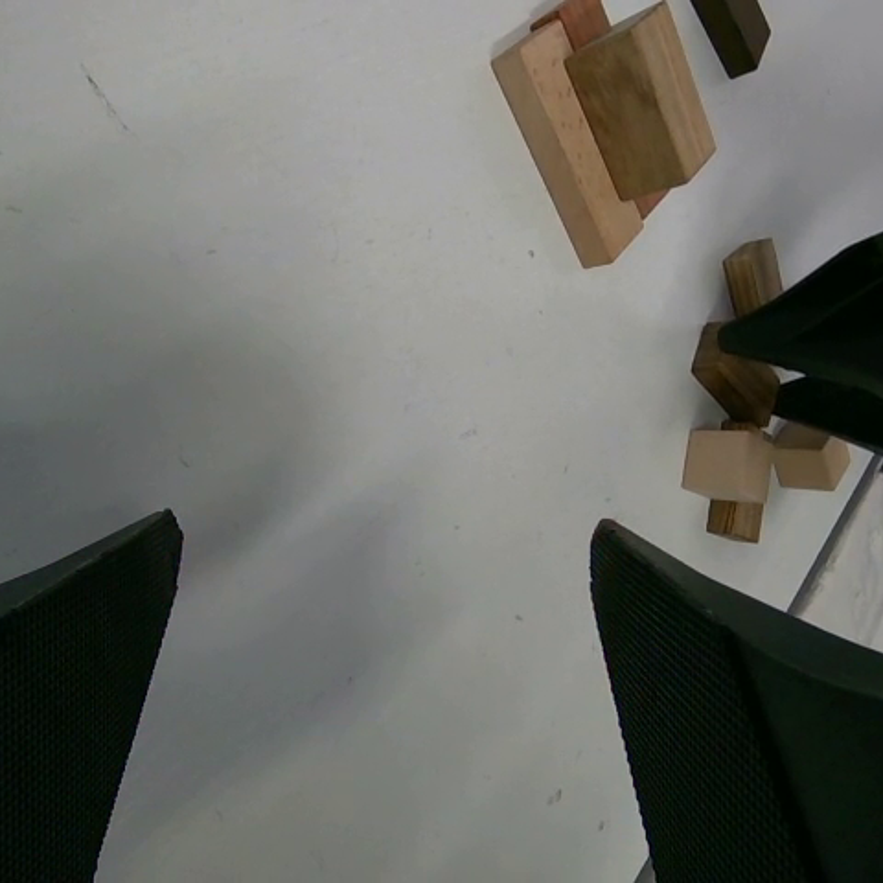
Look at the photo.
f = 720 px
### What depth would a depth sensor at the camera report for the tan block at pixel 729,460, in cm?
33.9 centimetres.

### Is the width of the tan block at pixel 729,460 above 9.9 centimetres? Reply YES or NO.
NO.

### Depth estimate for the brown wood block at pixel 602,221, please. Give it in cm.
28.7 centimetres.

